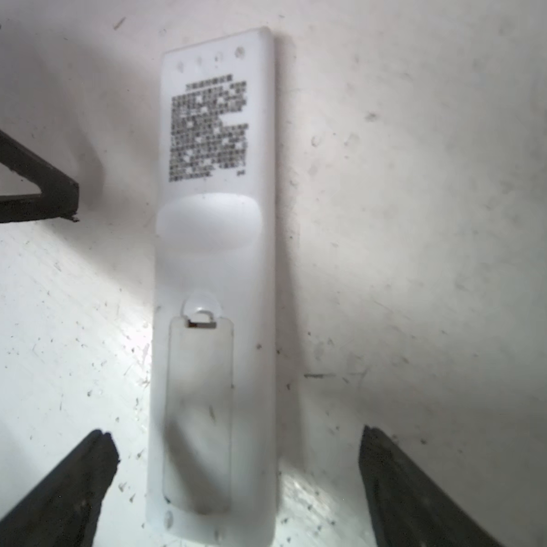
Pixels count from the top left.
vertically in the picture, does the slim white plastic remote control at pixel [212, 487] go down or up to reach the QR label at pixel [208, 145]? up
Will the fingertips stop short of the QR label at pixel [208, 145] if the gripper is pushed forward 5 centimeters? Yes
